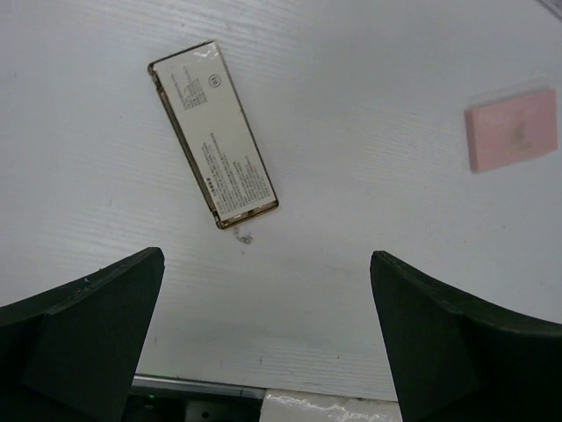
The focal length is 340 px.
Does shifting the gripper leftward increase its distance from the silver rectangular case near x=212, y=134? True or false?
False.
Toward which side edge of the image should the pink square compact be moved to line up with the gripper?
Left.
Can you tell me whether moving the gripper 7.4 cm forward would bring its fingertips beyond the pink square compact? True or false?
False.
